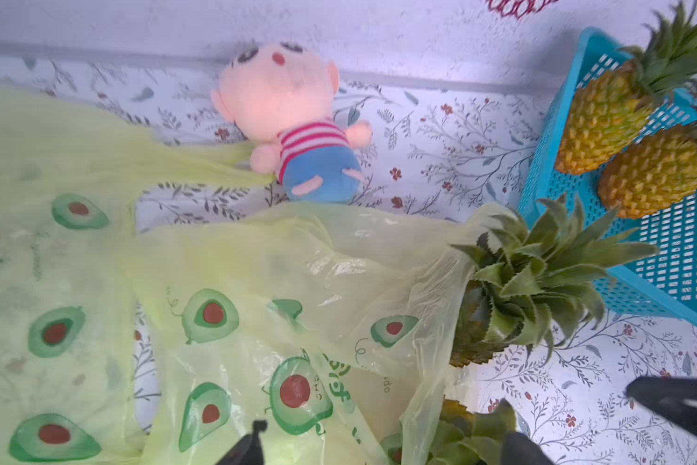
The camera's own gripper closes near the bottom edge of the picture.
left/right distance from the fingertips to the plush pig toy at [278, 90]
A rough figure will do. Spell it out.

Ten centimetres to the left

As viewed from the wrist camera, by how much is the plush pig toy above or below the gripper's line? A rough figure will do. Spell it out.

Ten centimetres up

Going 13 centimetres along the direction the fingers point: short of the plush pig toy still? Write 1 for yes and 0 for no.

1

